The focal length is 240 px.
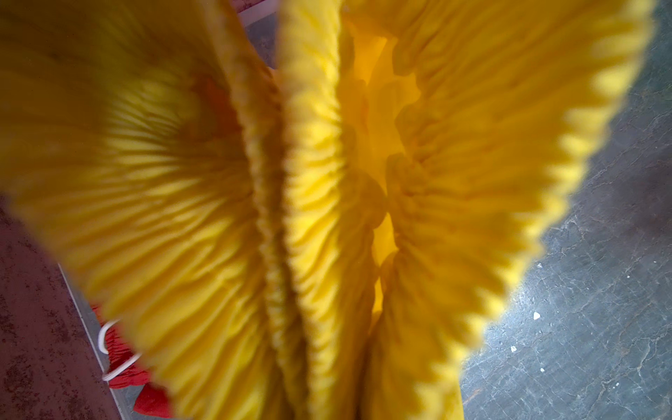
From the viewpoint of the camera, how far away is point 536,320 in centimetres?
29.9

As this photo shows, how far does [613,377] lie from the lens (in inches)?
11.70

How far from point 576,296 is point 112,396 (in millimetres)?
647

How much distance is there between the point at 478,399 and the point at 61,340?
0.549 m

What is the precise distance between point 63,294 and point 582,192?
0.720m

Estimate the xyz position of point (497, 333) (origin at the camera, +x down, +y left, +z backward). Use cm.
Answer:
(14.8, -20.8, -29.8)

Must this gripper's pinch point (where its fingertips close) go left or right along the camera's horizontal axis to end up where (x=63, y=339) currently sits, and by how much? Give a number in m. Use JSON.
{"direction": "left", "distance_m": 0.362}

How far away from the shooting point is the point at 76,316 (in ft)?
1.120

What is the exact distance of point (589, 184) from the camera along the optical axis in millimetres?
302

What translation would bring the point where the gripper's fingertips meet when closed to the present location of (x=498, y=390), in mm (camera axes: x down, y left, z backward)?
(163, -208, -203)

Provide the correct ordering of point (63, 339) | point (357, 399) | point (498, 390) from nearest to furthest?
point (357, 399)
point (498, 390)
point (63, 339)

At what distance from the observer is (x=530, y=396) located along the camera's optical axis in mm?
297

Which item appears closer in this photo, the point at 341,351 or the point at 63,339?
the point at 341,351

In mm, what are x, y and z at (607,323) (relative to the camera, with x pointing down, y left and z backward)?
(136, -347, -299)

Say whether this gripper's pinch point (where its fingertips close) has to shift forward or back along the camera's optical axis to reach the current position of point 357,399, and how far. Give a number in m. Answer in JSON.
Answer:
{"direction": "back", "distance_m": 0.029}

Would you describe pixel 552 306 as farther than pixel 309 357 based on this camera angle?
Yes

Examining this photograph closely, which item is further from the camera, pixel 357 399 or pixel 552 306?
pixel 552 306

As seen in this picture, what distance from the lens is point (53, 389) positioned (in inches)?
11.35

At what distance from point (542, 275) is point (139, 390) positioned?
539mm

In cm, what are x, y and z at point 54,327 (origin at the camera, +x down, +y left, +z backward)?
(14.8, 37.2, -31.4)

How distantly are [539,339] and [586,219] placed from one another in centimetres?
15.5

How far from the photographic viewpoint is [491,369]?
297 mm

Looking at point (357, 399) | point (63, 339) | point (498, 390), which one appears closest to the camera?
point (357, 399)

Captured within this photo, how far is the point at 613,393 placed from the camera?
297 millimetres

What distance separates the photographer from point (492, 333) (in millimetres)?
298

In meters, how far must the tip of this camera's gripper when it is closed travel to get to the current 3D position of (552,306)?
0.352
